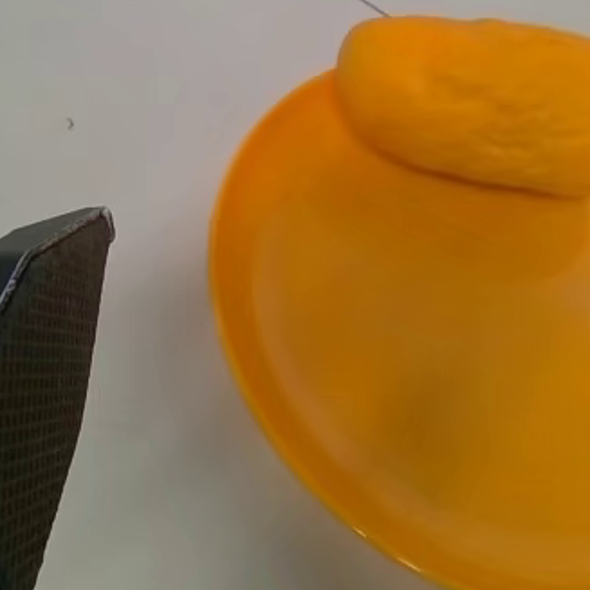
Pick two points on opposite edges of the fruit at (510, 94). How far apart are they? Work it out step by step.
Physical size ≈ 5.5 cm
Opposite edges: (498, 185), (520, 25)
Size in pixels = √((520 - 498)² + (185 - 25)²) = 162 px
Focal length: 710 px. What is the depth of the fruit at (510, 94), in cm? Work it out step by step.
Depth = focal length × physical size / size in pixels = 710 × 5.5 / 162 = 24.1 cm
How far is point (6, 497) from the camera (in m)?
0.066
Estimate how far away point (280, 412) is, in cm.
19.7
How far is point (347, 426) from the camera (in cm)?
20.0
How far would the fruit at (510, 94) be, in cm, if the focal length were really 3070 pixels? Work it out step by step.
Depth = focal length × physical size / size in pixels = 3070 × 5.5 / 162 = 104.2 cm
